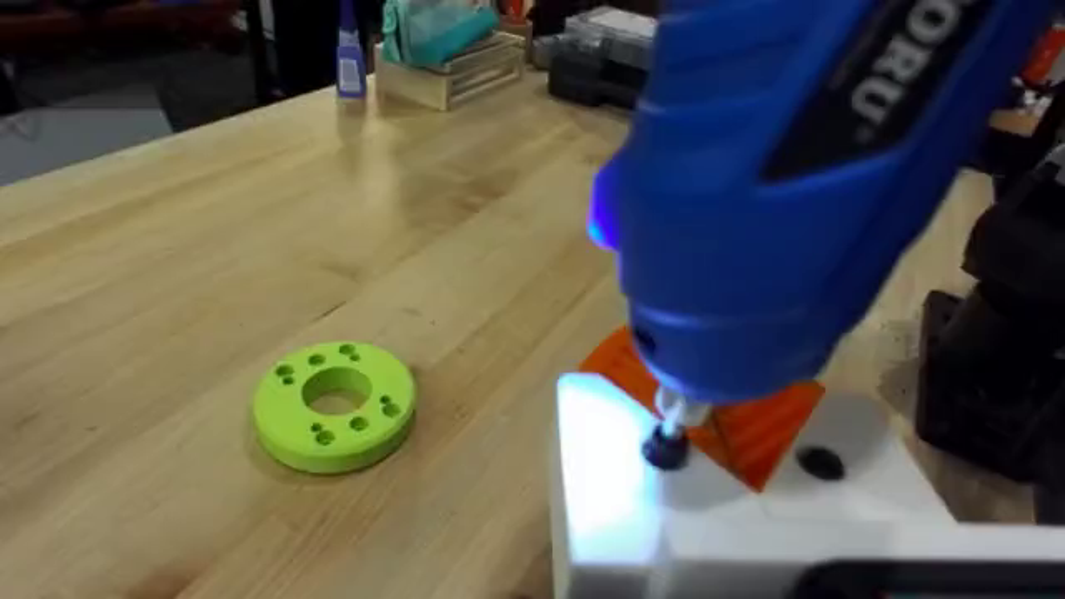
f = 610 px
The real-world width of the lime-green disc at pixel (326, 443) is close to 0.09 m.
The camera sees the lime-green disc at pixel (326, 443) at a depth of 0.33 m.
